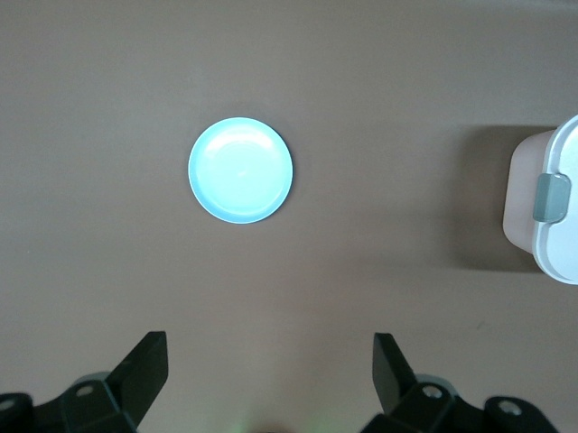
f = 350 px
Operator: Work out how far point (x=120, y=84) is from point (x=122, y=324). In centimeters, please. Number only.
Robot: 45.7
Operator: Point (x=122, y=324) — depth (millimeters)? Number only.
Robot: 693
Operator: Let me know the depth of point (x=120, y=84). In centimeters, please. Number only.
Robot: 61.8
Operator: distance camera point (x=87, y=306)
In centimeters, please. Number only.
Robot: 69.1
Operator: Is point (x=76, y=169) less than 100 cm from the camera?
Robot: yes
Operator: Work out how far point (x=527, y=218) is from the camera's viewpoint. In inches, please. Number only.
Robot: 20.5
